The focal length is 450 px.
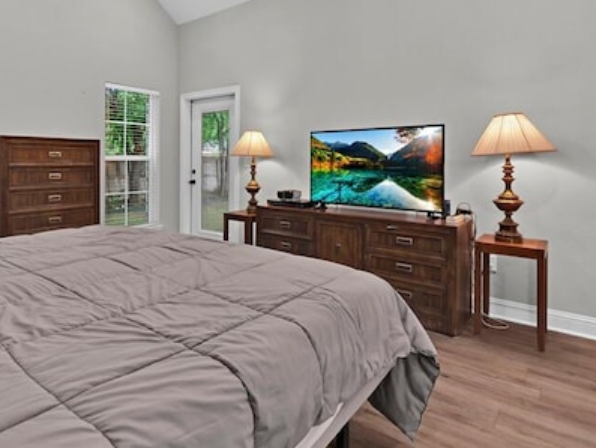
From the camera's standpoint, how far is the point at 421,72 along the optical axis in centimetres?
380

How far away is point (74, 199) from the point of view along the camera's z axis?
3.78 m

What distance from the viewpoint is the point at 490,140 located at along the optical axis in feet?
10.5

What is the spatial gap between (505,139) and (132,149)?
3.74 meters

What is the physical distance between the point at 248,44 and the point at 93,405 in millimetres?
4525

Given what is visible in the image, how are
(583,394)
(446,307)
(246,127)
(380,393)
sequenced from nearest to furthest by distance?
(380,393) < (583,394) < (446,307) < (246,127)

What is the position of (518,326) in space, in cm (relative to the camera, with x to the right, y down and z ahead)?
(154, 73, 351)

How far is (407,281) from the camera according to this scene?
3.39 meters

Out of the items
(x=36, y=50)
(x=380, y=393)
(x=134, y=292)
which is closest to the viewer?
(x=134, y=292)

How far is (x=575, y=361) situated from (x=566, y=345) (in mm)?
276

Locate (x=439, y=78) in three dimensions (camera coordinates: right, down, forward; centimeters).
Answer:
(109, -115, 373)

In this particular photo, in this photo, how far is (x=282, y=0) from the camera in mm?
4450

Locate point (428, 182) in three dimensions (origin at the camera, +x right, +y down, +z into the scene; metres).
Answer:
(0.97, -0.32, 3.61)

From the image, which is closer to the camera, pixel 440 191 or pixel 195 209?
pixel 440 191

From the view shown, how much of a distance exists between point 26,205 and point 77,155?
0.63 meters

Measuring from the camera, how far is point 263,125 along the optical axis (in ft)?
15.4

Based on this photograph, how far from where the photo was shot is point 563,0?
326cm

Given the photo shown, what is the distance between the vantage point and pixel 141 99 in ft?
16.3

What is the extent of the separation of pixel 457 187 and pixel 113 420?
3.43 m

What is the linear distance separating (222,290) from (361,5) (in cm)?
339

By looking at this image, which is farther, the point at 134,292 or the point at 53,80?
the point at 53,80

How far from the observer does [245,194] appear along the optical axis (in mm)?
4924
